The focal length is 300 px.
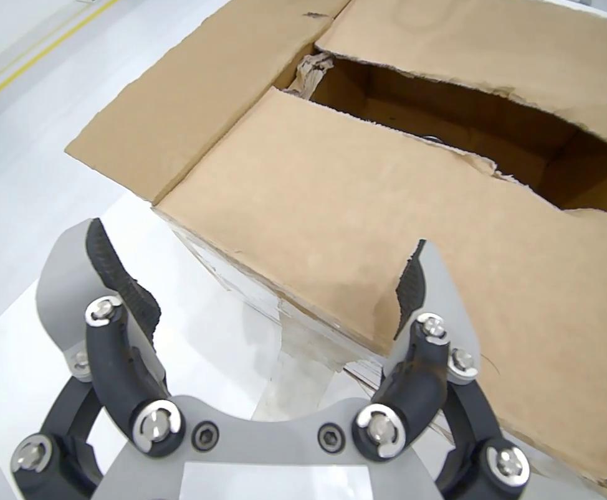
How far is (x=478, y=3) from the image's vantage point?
236 mm

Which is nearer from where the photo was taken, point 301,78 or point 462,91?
point 301,78

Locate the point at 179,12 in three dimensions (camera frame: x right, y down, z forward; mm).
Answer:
(-820, -1602, 1781)

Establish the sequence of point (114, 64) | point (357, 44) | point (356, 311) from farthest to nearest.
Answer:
point (114, 64)
point (357, 44)
point (356, 311)

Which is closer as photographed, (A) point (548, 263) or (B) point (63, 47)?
(A) point (548, 263)

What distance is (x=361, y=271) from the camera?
149 millimetres

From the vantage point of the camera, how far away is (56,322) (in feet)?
0.227

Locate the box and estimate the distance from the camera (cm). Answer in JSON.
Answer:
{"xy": [376, 205], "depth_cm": 16.3}

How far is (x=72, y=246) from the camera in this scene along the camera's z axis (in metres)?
0.078

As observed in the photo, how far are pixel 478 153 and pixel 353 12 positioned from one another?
0.687 feet

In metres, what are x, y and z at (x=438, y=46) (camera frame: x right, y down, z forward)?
(0.098, -0.147, 0.214)

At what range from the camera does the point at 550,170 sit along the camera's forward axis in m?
0.321

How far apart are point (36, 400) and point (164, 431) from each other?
1.119 feet

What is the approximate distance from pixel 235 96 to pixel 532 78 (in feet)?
0.639

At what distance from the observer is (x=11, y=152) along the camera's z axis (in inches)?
53.96

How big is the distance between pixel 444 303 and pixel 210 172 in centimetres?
14.1

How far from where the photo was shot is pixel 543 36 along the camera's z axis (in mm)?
213

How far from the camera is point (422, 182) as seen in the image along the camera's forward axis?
0.167 metres
